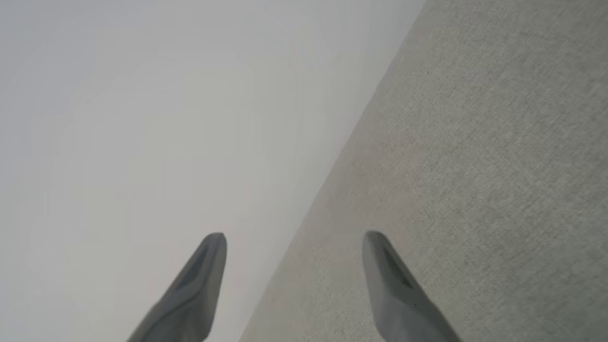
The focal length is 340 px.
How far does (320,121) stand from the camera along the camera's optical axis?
0.593 m

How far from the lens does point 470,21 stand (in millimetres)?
255

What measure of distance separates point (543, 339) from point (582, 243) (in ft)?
0.138

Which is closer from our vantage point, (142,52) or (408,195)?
(408,195)

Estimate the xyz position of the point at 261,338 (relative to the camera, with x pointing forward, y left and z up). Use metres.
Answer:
(0.453, 0.059, -0.231)

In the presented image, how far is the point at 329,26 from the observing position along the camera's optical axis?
1.723 ft

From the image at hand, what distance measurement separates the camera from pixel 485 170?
19.0 centimetres

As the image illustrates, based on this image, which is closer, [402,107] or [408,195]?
[408,195]

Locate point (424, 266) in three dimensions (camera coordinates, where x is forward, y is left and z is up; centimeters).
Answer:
(20.7, -7.3, -5.8)

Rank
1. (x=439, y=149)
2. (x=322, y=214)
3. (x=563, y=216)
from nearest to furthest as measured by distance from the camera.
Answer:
(x=563, y=216) → (x=439, y=149) → (x=322, y=214)

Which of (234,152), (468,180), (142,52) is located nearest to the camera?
(468,180)

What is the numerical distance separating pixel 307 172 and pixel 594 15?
0.498 metres

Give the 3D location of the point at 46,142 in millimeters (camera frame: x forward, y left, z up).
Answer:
(485, 390, 45)

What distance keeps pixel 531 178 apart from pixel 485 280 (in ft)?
0.176

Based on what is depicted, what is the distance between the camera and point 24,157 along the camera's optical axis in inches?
19.05

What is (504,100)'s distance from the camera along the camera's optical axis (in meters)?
0.195

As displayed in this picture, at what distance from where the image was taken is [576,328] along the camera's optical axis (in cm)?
12.7

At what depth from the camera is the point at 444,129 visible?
0.235m

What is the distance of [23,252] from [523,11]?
754mm

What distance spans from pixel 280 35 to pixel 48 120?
1.206 feet

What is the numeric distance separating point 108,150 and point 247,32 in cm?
28.9

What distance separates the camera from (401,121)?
0.976ft

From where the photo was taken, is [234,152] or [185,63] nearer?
[185,63]
